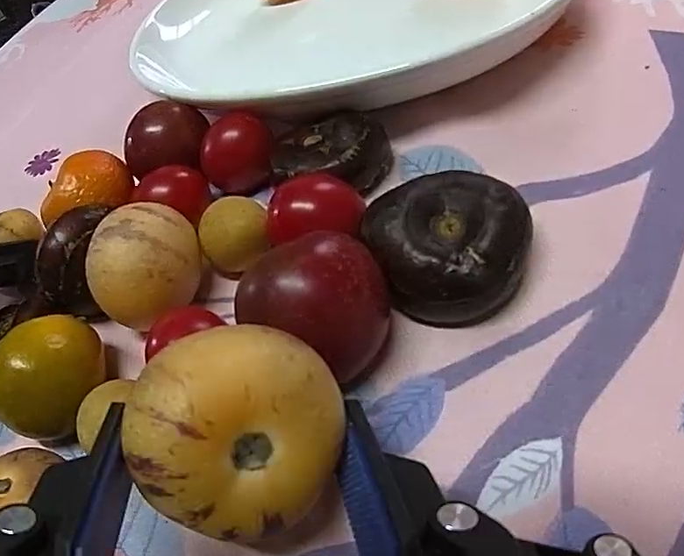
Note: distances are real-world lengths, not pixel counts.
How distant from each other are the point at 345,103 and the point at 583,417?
133 millimetres

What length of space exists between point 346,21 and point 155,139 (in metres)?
0.130

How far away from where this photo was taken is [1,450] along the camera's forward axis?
15.8 cm

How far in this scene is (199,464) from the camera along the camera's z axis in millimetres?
96

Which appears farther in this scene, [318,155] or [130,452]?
[318,155]

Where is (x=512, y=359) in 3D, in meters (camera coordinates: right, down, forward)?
(0.046, 0.021, 0.137)

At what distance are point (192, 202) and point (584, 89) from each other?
0.532ft

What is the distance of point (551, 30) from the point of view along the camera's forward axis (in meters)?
0.223

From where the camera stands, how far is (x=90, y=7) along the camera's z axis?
48.1 cm

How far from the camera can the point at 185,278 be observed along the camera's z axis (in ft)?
0.535

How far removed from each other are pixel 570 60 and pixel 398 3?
104mm

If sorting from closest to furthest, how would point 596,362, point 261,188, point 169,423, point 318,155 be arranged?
1. point 169,423
2. point 596,362
3. point 318,155
4. point 261,188

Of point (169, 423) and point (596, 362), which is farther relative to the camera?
point (596, 362)

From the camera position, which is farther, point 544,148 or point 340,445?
point 544,148

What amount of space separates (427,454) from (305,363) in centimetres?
4.3

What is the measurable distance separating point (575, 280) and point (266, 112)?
4.98 inches

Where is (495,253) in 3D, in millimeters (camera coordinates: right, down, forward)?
(40, -6, 138)

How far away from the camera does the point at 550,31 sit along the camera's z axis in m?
0.222

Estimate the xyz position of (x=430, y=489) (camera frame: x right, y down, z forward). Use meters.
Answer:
(0.017, 0.037, 0.090)

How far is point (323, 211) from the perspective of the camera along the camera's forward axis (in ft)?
0.516

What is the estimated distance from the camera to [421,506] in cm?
8.5

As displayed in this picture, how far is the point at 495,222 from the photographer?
5.54 inches

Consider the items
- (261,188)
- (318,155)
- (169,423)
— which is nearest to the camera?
(169,423)
